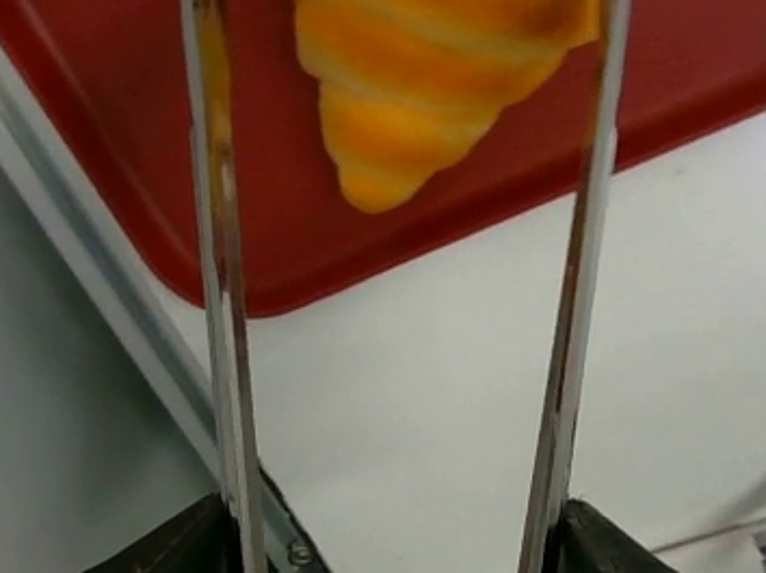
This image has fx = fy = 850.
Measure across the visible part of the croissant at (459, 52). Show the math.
Actual size ≈ 6.8 cm
Edge pixels: (297, 52), (563, 52)
Size in the image = 563 - 297 = 266 px
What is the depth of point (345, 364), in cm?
29.4
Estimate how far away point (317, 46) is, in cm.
21.2
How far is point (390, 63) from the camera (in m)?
0.202
